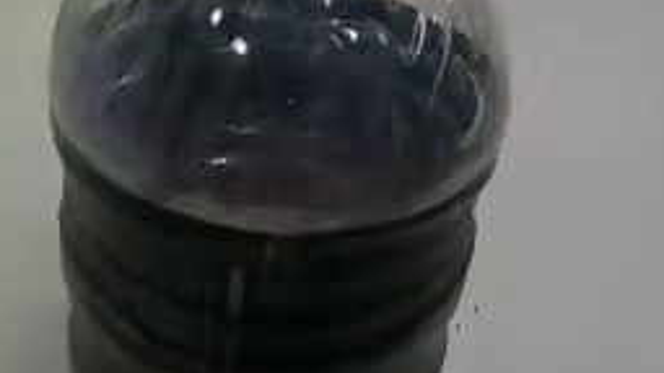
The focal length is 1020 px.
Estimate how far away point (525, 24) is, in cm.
40.6
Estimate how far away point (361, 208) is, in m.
0.132
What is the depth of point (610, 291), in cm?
28.4
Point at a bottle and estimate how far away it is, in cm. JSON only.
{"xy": [276, 164], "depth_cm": 12.8}
